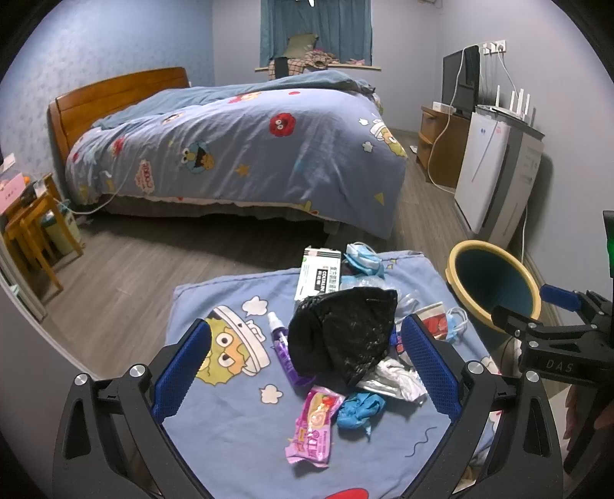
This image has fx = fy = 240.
extra depth of the white air purifier @ column 495, row 177 over the pink wrapper @ column 313, row 430 ... 46.1 cm
the bed @ column 238, row 154 z distance from camera ... 66.0 cm
the blue cartoon cloth @ column 230, row 430 depth value ... 23.5 cm
farther one between the black plastic bag @ column 342, row 334 and the wooden cabinet @ column 441, row 150 ... the wooden cabinet
the yellow-rimmed teal bin @ column 495, row 284 distance to camera ... 47.6 cm
the green-white box @ column 319, row 275-point column 373, row 78 closer to camera ... the green-white box @ column 319, row 275
point column 295, row 433 camera depth ... 21.8 cm
distance camera to point column 328, row 404 ... 25.6 cm
